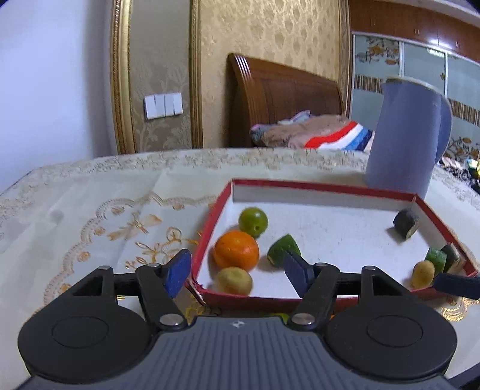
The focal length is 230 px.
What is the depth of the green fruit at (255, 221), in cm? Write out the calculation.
Actual span ≈ 3.4 cm
Edges: (240, 213), (266, 228)
Span in the image = √((266 − 240)² + (228 − 213)²) = 30 px
Distance from the camera = focal length × actual span ÷ span in the image = 230 × 3.4 ÷ 30 = 26.1 cm
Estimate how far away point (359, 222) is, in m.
0.283
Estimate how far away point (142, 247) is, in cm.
23.5
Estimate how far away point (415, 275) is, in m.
0.172
